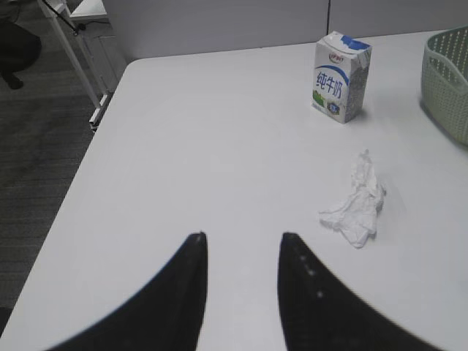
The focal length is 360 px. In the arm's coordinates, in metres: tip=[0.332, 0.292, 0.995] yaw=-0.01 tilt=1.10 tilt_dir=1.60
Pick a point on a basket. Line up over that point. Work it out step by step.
Basket: at (447, 81)
Where the gripper would land: below the image
Offset right in the image ≈ 0.225 m
Offset up in the image ≈ 0.292 m
Image right, in the arm's axes = (cos(yaw), sin(yaw)) = (cos(-0.01), sin(-0.01)) = (1.000, -0.010)
Image up, in the arm's axes = (-sin(yaw), cos(yaw)) = (0.010, 1.000)
Move = offset right × image right + offset up × image up = 0.225 × (1.000, -0.010) + 0.292 × (0.010, 1.000) = (0.228, 0.290) m
Target = tip + move = (0.332, 0.292) + (0.228, 0.290) = (0.560, 0.582) m
Distance to move = √(0.228² + 0.290²) = 0.369 m
Lined up before the move (within 0.02 m)? 0.369 ≥ 0.02, so no
